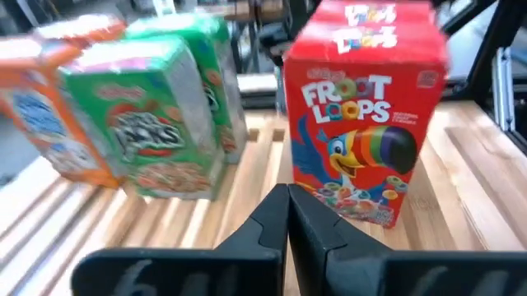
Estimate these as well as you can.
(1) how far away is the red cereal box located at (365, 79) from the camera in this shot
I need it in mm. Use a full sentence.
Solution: The camera sees the red cereal box located at (365, 79) at a depth of 125 mm.
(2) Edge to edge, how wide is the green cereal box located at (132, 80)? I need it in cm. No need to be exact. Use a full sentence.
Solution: The breadth of the green cereal box located at (132, 80) is about 8 cm.
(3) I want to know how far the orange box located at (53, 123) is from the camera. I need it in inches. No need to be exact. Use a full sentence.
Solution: The estimated depth of the orange box located at (53, 123) from the camera is 8 in.
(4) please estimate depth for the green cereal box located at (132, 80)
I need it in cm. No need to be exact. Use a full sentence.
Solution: From the lens, the green cereal box located at (132, 80) is about 15 cm away.
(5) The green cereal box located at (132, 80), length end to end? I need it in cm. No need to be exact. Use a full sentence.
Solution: From one end to the other, the green cereal box located at (132, 80) is roughly 12 cm.
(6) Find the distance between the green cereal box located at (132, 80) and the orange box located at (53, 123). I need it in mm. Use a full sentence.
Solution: The segment joining the green cereal box located at (132, 80) and the orange box located at (53, 123) has a length of 107 mm.
